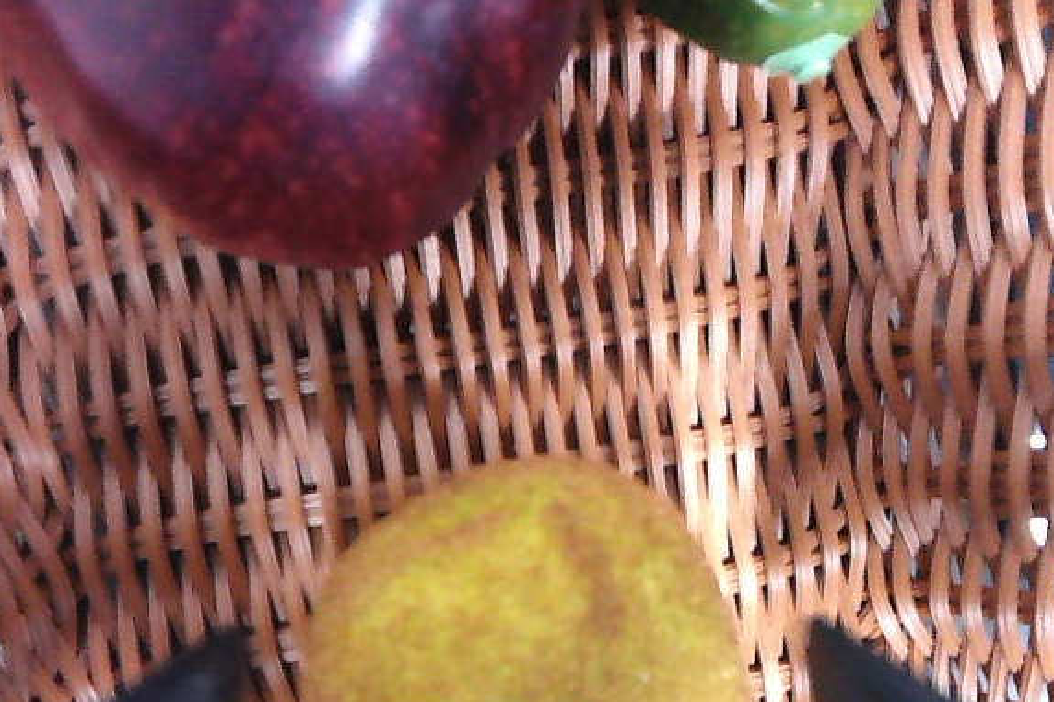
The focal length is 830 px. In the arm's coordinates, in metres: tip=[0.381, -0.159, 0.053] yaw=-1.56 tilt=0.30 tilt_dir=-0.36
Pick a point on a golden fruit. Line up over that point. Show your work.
Golden fruit: at (533, 682)
Spot straight below the gripper: (534, 642)
Offset right in the picture ≈ -0.003 m
Offset up in the picture ≈ 0.005 m, ignoring height (the point only appears below the landing spot because of the viewpoint)
Picture right, in the arm's axes = (cos(yaw), sin(yaw)) = (cos(-1.56), sin(-1.56)) = (0.011, -1.000)
Picture up, in the arm's axes = (-sin(yaw), cos(yaw)) = (1.000, 0.011)
Move = offset right × picture right + offset up × picture up = -0.003 × (0.011, -1.000) + 0.005 × (1.000, 0.011) = (0.005, 0.003) m
Target = tip + move = (0.381, -0.159) + (0.005, 0.003) = (0.386, -0.156) m
Distance to move = √(0.005² + 0.003²) = 0.006 m
Lined up before the move (within 0.02 m)? 0.006 < 0.02, so yes
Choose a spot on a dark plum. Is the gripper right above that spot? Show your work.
Dark plum: at (295, 109)
Spot straight below the gripper: (534, 642)
Offset right in the picture ≈ -0.026 m
Offset up in the picture ≈ 0.063 m
Picture right, in the arm's axes = (cos(yaw), sin(yaw)) = (cos(-1.56), sin(-1.56)) = (0.011, -1.000)
Picture up, in the arm's axes = (-sin(yaw), cos(yaw)) = (1.000, 0.011)
Move = offset right × picture right + offset up × picture up = -0.026 × (0.011, -1.000) + 0.063 × (1.000, 0.011) = (0.063, 0.027) m
Target = tip + move = (0.381, -0.159) + (0.063, 0.027) = (0.444, -0.132) m
Distance to move = √(0.063² + 0.027²) = 0.069 m
Lined up (within 0.02 m)? 0.069 ≥ 0.02, so no
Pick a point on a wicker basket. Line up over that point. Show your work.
Wicker basket: at (754, 367)
Spot straight below the gripper: (534, 642)
Offset right in the picture ≈ 0.038 m
Offset up in the picture ≈ 0.040 m
Picture right, in the arm's axes = (cos(yaw), sin(yaw)) = (cos(-1.56), sin(-1.56)) = (0.011, -1.000)
Picture up, in the arm's axes = (-sin(yaw), cos(yaw)) = (1.000, 0.011)
Move = offset right × picture right + offset up × picture up = 0.038 × (0.011, -1.000) + 0.040 × (1.000, 0.011) = (0.040, -0.038) m
Target = tip + move = (0.381, -0.159) + (0.040, -0.038) = (0.421, -0.197) m
Distance to move = √(0.040² + (-0.038)²) = 0.055 m
Lined up before the move (within 0.02 m)? 0.055 ≥ 0.02, so no
